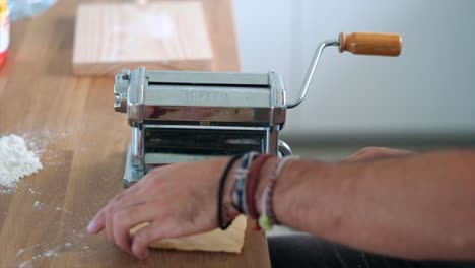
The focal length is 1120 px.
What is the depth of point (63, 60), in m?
1.743
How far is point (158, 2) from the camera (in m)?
1.884
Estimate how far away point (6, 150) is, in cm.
148.3
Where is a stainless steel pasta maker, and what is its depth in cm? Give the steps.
Location: (215, 110)
Edges: (132, 134), (400, 51)
Span in the image = √((400 - 132)² + (134 - 51)²) = 281 px
True span ≈ 34.2 cm
Distance from the camera = focal length · true span / span in the image = 1120 · 34.2 / 281 = 136.3 cm
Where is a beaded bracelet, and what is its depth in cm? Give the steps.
Location: (267, 197)
Edges: (263, 228), (283, 157)
Span in the image = √((283 - 263)² + (228 - 157)²) = 74 px
True span ≈ 8.1 cm
Distance from the camera = focal length · true span / span in the image = 1120 · 8.1 / 74 = 122.6 cm
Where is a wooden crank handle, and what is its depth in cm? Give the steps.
Location: (371, 44)
Edges: (340, 42), (401, 45)
Span in the image = √((401 - 340)² + (45 - 42)²) = 61 px
True span ≈ 7.8 cm
Distance from the camera = focal length · true span / span in the image = 1120 · 7.8 / 61 = 143.2 cm
